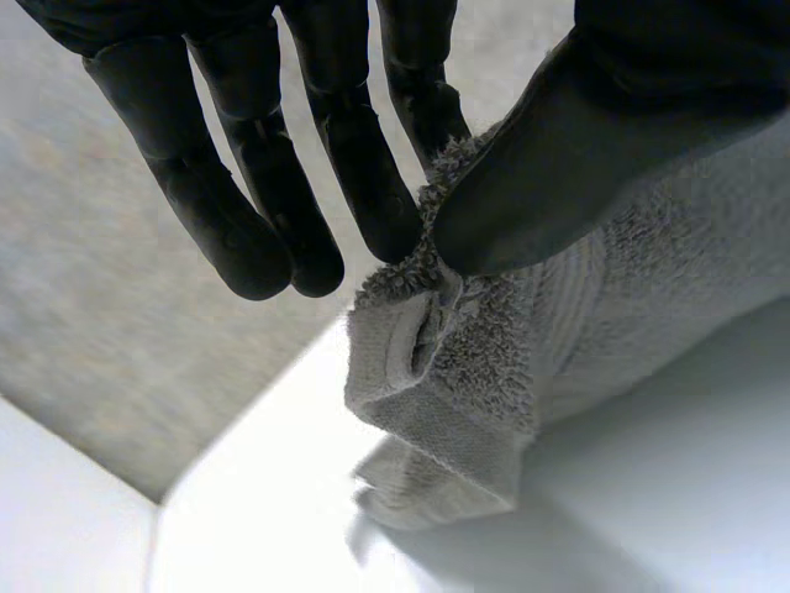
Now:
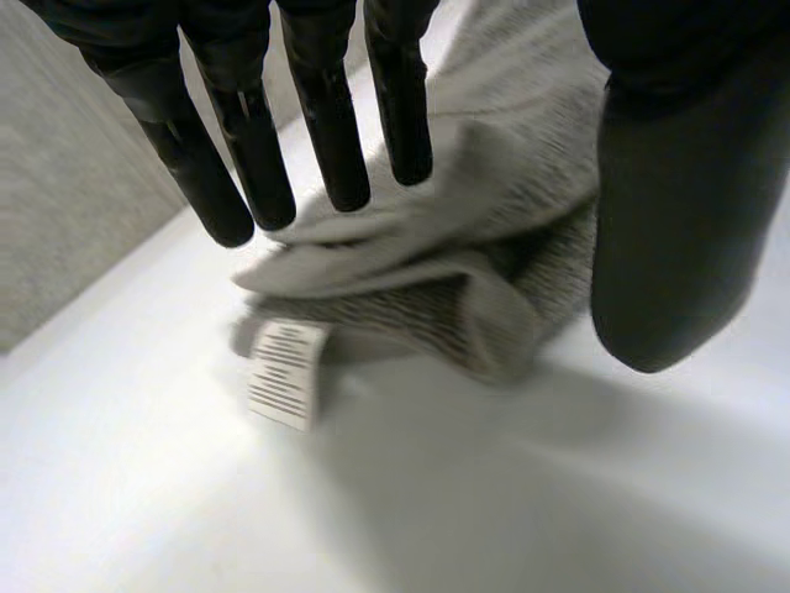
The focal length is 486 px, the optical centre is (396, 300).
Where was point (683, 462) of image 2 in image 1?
out of view
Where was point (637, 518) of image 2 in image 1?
out of view
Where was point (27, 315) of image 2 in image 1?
[308, 330]
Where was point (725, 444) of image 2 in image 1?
out of view
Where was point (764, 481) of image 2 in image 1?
out of view
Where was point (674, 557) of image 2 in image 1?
out of view
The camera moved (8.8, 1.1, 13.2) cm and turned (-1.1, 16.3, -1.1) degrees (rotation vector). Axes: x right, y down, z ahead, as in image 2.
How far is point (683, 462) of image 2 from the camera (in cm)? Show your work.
Same point in image 1: out of view, so can't triangulate
Depth by eye ≈ 20.3 cm
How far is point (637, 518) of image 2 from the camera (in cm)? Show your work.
Same point in image 1: out of view, so can't triangulate
Depth by eye ≈ 19.4 cm
